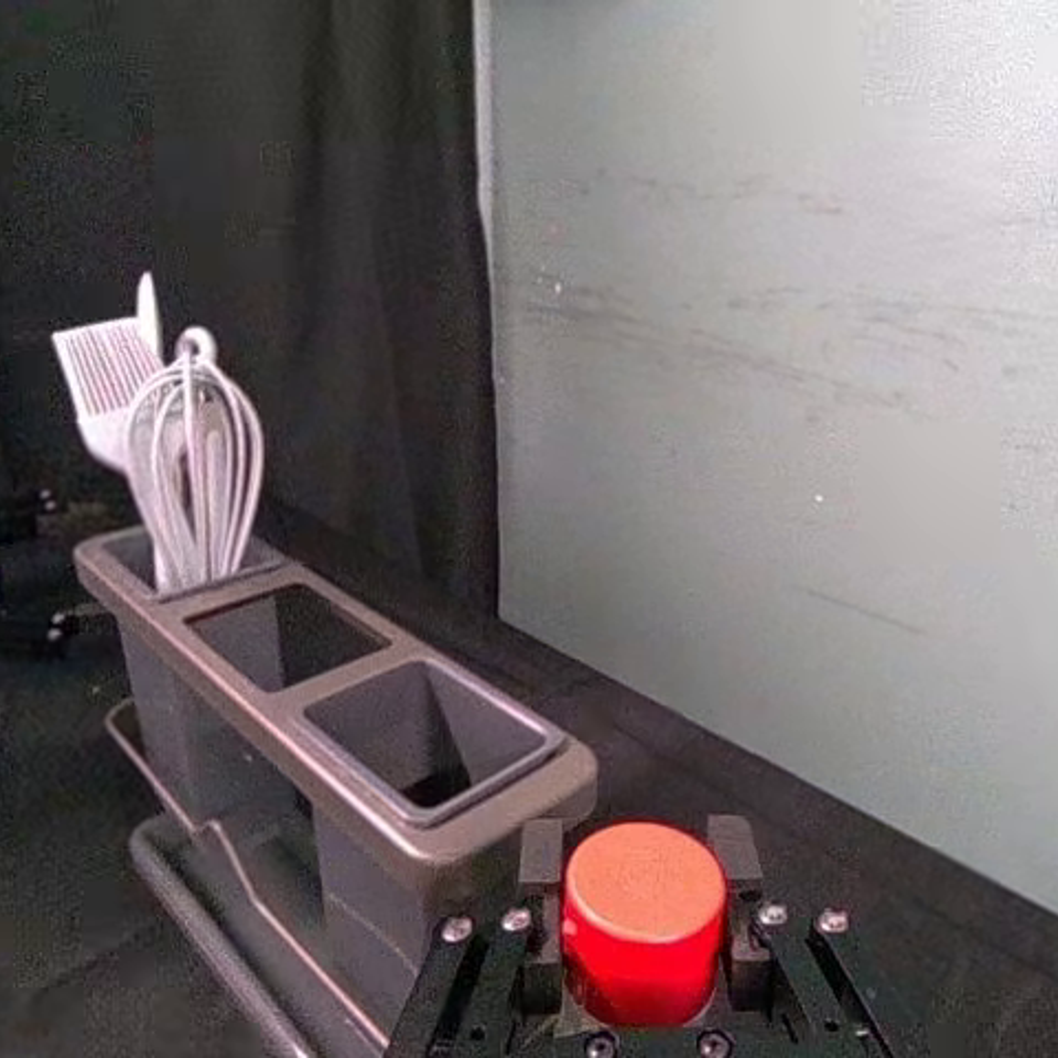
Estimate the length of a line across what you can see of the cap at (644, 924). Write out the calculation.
Physical span ≈ 2.6 cm
Edges: (560, 924), (726, 924)
Span in the image = 726 - 560 = 166 px
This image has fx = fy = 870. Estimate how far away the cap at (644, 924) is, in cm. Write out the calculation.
Depth = focal length * physical span / span in the image = 870 * 2.6 / 166 = 13.6 cm
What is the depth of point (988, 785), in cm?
72.3
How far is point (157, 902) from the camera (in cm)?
38.3
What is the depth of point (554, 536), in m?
1.007
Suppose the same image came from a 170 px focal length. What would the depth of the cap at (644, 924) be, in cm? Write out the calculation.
Depth = focal length * physical span / span in the image = 170 * 2.6 / 166 = 2.7 cm
